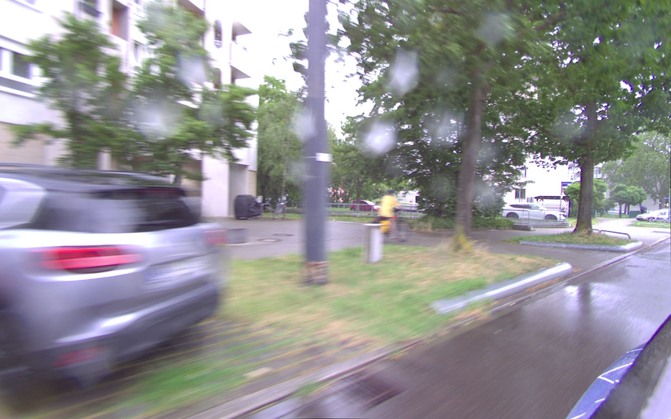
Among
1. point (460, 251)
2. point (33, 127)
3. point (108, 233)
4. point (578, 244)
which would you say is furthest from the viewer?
point (578, 244)

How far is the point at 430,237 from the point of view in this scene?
13.2 meters

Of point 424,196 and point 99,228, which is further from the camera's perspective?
point 424,196

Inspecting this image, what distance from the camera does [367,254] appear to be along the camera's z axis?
285 inches

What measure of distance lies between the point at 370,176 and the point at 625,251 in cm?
1298

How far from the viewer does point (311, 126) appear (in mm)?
5303

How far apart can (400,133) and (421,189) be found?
10.3 feet

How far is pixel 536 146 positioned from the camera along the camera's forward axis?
1458 cm

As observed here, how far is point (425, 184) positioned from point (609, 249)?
7239 mm

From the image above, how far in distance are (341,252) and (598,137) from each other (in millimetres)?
12874

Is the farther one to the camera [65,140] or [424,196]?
[424,196]

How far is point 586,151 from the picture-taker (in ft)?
45.7

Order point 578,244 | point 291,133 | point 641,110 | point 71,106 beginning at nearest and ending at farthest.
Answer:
1. point 71,106
2. point 578,244
3. point 641,110
4. point 291,133

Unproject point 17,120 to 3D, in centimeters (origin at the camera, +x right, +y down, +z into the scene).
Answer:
(-936, -243, 1035)

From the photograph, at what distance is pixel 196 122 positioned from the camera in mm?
8916

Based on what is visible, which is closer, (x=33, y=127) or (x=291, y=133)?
(x=33, y=127)

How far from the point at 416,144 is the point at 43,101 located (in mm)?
16953

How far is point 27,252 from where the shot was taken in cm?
229

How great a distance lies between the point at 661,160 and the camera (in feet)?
226

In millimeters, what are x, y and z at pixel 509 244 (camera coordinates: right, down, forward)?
(6379, 1336, 12401)

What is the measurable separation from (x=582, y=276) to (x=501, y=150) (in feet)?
33.0

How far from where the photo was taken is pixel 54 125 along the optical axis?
9.19 meters

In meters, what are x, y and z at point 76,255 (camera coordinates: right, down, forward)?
(-1.66, 0.31, 2.26)
